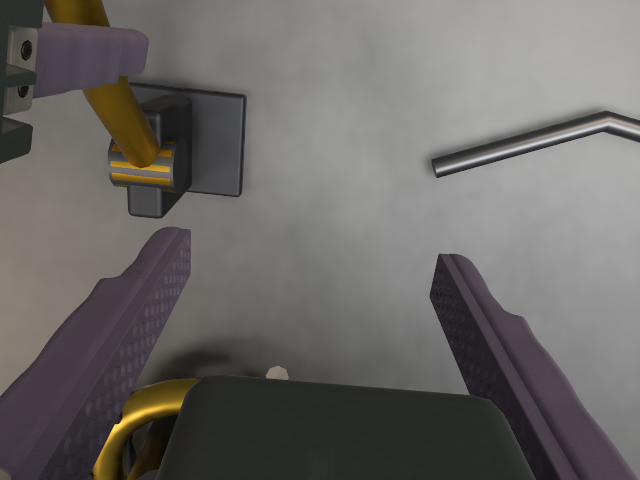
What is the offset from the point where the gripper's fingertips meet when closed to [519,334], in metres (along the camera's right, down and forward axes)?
(0.051, 0.015, -0.045)

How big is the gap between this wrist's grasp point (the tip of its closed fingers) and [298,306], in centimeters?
29.2

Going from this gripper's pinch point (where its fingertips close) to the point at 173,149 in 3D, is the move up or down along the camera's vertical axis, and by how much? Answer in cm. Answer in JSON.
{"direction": "up", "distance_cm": 6.4}

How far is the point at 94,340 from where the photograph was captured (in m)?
0.10

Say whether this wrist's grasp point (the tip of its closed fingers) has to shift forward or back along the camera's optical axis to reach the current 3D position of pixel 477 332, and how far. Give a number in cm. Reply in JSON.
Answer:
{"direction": "back", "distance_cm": 4.2}

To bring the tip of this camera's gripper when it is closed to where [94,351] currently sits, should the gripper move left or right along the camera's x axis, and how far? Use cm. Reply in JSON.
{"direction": "left", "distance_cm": 4.2}

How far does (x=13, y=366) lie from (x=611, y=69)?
577 mm

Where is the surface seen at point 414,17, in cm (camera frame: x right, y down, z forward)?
(6.8, -16.0, 36.4)

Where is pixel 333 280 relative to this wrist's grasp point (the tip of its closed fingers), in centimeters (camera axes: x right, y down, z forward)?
(1.4, 2.8, 27.6)

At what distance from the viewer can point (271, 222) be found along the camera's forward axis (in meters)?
0.42

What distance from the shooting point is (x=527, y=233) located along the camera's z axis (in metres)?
0.43

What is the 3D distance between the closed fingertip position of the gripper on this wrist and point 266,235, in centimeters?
26.5

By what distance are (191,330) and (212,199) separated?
130 mm

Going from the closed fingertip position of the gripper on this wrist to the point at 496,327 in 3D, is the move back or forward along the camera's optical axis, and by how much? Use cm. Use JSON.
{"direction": "back", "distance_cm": 4.3}

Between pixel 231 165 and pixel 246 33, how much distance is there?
9.7 centimetres

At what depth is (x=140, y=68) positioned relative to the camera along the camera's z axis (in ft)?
0.72

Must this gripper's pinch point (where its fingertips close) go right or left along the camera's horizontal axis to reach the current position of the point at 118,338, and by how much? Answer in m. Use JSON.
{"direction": "left", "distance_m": 0.040}

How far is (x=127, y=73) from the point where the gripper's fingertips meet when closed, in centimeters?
11.6

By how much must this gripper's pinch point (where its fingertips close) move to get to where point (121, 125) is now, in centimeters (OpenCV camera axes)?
(-10.1, -6.8, 9.5)

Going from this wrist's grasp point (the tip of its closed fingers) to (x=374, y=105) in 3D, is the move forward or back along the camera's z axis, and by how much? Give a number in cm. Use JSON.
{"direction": "forward", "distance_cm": 21.9}
